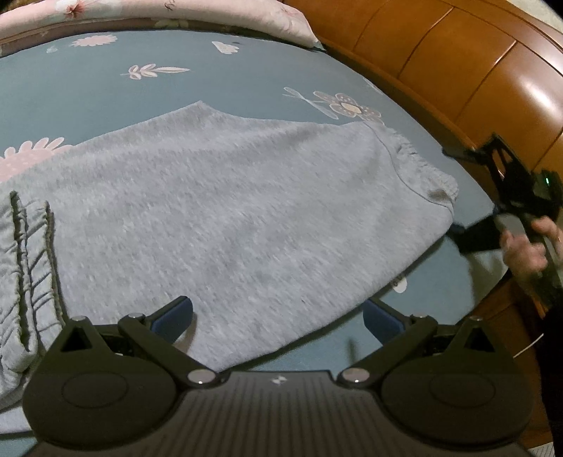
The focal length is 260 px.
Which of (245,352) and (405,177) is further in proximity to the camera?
(405,177)

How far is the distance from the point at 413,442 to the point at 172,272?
161 mm

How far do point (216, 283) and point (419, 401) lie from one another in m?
0.144

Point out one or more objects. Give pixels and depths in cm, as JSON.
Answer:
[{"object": "bed", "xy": [105, 94], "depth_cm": 27.5}, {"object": "grey trousers", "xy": [229, 210], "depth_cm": 20.7}]

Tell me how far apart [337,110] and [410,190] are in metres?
0.248

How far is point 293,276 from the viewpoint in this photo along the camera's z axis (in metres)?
0.186

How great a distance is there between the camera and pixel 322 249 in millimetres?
209

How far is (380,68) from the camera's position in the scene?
28.28 inches

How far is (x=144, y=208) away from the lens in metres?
0.181

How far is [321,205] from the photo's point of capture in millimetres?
245

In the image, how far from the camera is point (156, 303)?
14.6 cm

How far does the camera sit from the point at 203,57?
0.453 meters

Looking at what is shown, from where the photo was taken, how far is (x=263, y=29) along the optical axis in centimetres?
73.0

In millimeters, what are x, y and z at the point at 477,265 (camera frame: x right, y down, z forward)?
(291, 43, 300)

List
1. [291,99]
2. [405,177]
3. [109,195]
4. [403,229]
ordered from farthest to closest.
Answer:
[291,99], [405,177], [403,229], [109,195]

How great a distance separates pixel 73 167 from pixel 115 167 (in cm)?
4.3

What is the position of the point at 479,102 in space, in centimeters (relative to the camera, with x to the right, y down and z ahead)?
(53.5, -35.5, 47.1)

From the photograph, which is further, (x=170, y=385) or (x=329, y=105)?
(x=329, y=105)
